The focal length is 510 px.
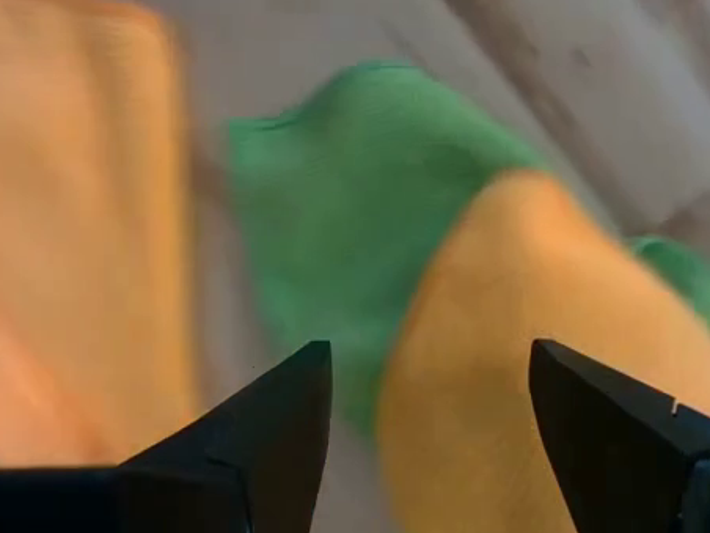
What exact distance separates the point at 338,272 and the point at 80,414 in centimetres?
10.2

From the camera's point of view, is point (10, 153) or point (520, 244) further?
point (10, 153)

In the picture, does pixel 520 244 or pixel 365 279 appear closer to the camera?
pixel 520 244

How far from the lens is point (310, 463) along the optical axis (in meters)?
0.09

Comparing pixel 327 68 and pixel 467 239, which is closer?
pixel 467 239

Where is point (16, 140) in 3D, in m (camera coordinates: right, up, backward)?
(-0.106, 0.039, -0.167)

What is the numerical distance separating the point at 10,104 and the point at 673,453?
194mm

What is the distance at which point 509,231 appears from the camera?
0.13 metres

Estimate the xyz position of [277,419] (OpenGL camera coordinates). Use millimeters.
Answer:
(-10, -21, -70)

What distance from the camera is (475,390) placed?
0.12 meters

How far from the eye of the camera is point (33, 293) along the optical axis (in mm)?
175

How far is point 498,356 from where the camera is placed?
0.12 metres

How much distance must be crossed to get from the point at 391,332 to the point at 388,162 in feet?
0.17

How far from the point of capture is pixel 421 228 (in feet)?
0.51

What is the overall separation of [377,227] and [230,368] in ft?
0.24

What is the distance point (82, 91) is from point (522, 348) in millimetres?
151

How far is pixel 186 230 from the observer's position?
174 millimetres

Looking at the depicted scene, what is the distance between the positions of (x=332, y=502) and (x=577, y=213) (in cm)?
13.1

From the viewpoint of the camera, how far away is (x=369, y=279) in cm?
16.1

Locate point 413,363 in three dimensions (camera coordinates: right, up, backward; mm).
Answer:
(16, -26, -134)

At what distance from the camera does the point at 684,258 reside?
15.4 cm
